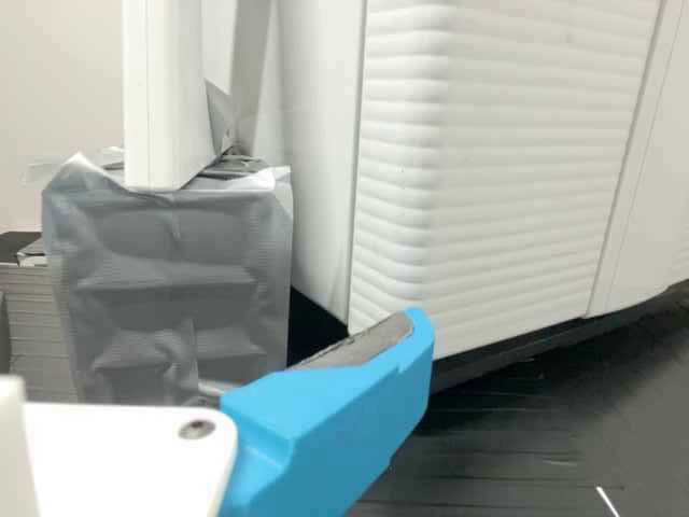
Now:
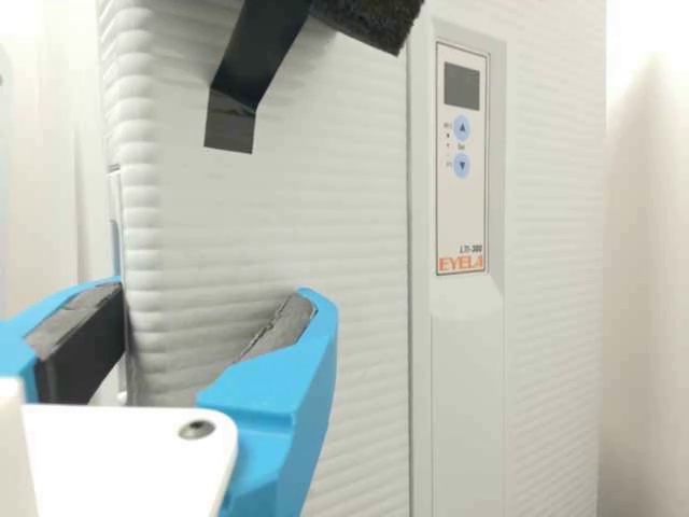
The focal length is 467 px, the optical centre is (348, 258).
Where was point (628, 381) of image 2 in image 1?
out of view
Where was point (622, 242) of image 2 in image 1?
out of view
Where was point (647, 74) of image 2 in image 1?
out of view
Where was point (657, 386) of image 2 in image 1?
out of view
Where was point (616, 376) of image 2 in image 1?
out of view
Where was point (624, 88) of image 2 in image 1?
out of view
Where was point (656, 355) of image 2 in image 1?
out of view
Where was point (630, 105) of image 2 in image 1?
out of view
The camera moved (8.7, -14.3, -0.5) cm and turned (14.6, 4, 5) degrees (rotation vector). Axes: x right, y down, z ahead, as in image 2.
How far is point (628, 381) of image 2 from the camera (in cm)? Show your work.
In image 1: out of view, so can't triangulate
Depth by eye: about 30.4 cm
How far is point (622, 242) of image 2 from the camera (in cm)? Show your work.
In image 1: out of view, so can't triangulate
Depth by eye: about 30.3 cm
